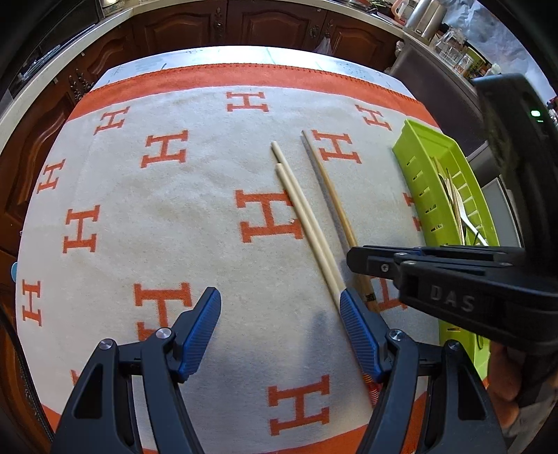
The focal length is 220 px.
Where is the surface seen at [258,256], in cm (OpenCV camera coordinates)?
(-1.4, 1.4, 15.5)

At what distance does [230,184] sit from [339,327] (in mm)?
142

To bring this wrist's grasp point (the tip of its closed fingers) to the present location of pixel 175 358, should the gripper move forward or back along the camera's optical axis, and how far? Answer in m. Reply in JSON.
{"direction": "back", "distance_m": 0.063}

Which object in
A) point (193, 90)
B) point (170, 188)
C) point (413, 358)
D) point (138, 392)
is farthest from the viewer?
point (193, 90)

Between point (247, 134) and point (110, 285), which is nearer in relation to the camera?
point (110, 285)

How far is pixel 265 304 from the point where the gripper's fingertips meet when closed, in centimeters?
2.0

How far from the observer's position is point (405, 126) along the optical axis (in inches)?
7.54

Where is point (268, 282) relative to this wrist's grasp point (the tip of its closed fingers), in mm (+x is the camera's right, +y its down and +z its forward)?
(-6, -3, 19)

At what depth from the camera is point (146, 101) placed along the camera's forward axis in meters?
0.193

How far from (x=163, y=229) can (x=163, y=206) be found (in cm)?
2.0

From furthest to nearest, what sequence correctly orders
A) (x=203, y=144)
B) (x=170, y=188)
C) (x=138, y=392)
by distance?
(x=203, y=144) > (x=170, y=188) > (x=138, y=392)

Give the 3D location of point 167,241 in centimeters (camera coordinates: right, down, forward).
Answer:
(-8.2, 0.3, 14.6)

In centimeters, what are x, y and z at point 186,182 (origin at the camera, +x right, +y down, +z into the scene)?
(-7.7, -4.6, 16.5)

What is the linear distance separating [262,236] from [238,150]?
86mm

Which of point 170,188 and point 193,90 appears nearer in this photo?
point 170,188

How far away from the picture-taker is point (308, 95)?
236mm

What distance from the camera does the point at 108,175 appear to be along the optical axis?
0.505 ft

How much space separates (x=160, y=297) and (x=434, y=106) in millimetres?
920

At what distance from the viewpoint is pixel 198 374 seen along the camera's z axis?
119 millimetres

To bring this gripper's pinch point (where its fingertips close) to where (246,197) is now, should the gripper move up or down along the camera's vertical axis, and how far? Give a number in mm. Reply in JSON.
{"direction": "up", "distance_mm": 67}

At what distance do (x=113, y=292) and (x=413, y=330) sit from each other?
25.5 centimetres

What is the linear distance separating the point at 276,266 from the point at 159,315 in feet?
0.306

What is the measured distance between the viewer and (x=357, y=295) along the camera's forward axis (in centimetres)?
10.7

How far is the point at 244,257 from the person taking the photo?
153 millimetres

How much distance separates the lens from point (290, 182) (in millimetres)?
180

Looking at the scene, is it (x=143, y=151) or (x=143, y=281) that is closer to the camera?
(x=143, y=281)

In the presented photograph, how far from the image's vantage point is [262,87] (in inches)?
8.96
